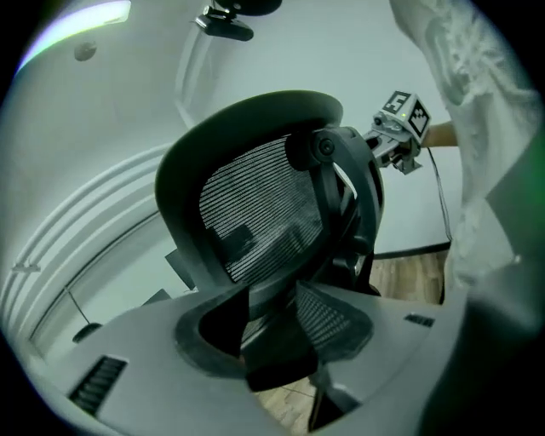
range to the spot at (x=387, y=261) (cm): 99.2
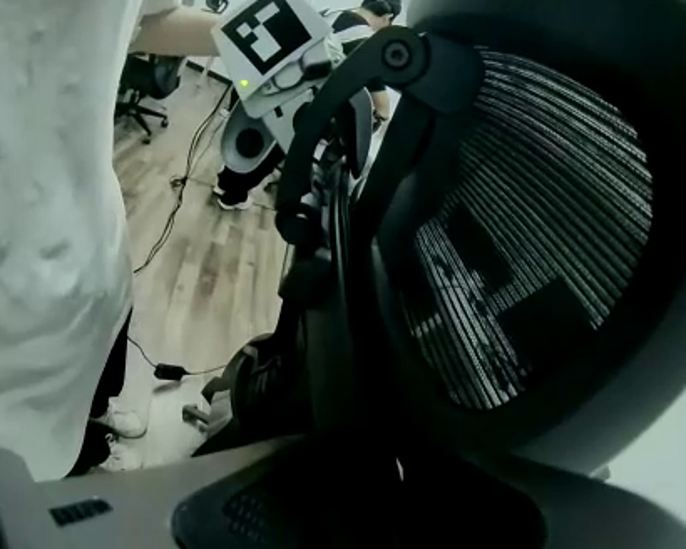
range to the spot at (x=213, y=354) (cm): 106.8
